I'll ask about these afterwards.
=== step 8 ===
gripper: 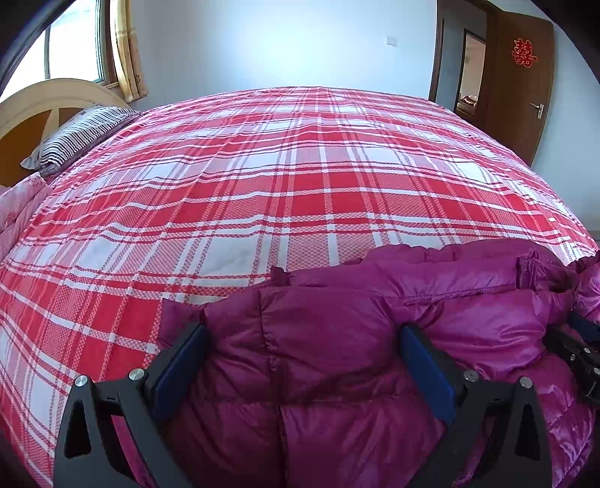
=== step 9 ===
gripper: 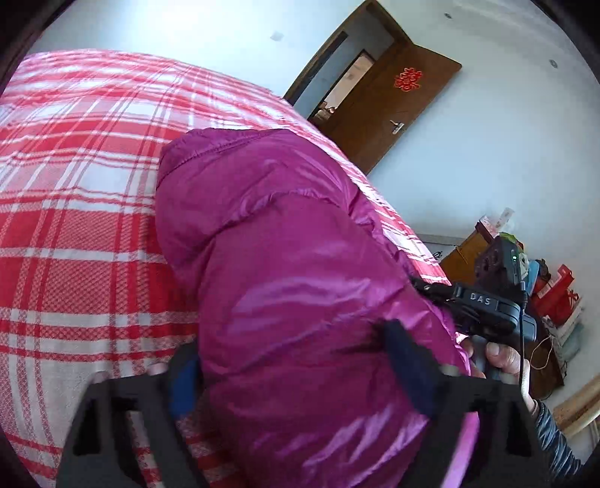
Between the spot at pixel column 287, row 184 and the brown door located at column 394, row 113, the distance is 2.599 meters.
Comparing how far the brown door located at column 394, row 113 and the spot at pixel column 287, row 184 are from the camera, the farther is the brown door located at column 394, row 113.
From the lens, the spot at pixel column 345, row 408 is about 0.079 meters away.
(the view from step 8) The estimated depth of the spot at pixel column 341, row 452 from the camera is 0.075 meters.
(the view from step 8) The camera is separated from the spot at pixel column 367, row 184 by 0.237 meters.
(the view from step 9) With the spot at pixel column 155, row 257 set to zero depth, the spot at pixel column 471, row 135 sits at 1.330 meters.
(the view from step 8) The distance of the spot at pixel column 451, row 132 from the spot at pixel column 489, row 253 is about 0.515 meters.
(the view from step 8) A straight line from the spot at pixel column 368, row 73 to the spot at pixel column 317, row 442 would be 2.193 meters long.
